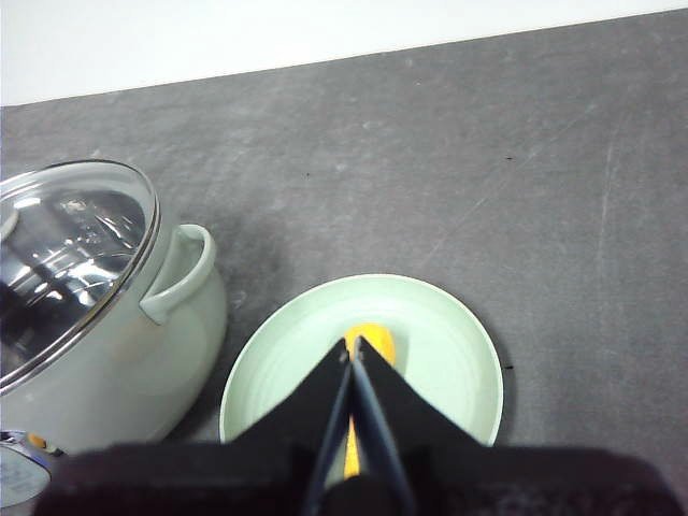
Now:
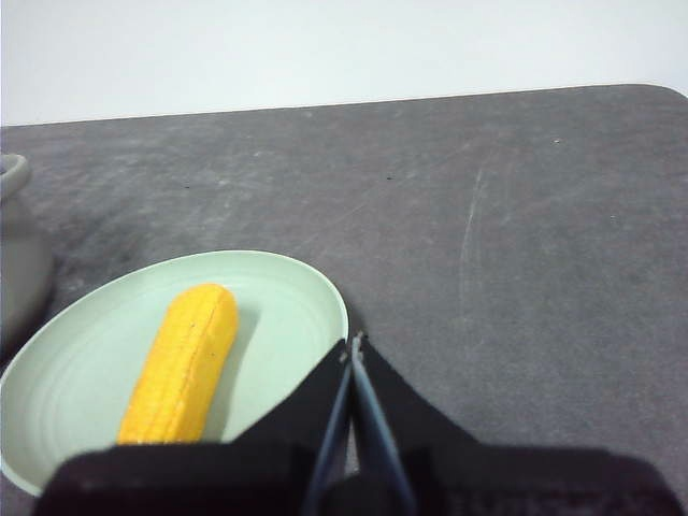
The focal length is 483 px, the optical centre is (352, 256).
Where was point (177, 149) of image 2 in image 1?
[286, 121]
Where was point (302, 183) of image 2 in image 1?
[419, 167]
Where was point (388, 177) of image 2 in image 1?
[509, 157]
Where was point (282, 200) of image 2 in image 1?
[403, 191]
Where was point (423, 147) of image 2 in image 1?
[542, 111]
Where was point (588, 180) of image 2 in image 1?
out of view
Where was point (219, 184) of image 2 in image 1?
[338, 169]
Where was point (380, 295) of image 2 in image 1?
[518, 316]
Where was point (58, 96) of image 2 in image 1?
[159, 59]
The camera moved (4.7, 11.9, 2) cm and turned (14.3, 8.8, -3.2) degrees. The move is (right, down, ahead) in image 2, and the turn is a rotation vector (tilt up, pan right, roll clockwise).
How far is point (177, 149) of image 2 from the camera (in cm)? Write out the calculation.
In image 1: (286, 121)
Lens distortion: small
With the camera's turn undone = (286, 121) rotated by (-14.3, -8.8, 3.2) degrees = (216, 237)
Shift in y = 237 − 149 = 88 px
Pixels from centre = 237 − 256 = -19 px
Depth = (focal length × move down − pixels from centre × move ahead) ÷ shift = (483 × 11.9 − (-19) × 2) ÷ 88 = (5747.7 − (-38)) ÷ 88 = 5785.7 ÷ 88 = 65.7 cm
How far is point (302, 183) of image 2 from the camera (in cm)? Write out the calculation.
In image 1: (419, 167)
Lens distortion: small
With the camera's turn undone = (419, 167) rotated by (-14.3, -8.8, 3.2) degrees = (345, 291)
Shift in y = 291 − 183 = 108 px
Pixels from centre = 291 − 256 = 35 px
Depth = (focal length × move down − pixels from centre × move ahead) ÷ shift = (483 × 11.9 − 35 × 2) ÷ 108 = (5747.7 − 70) ÷ 108 = 5677.7 ÷ 108 = 52.6 cm
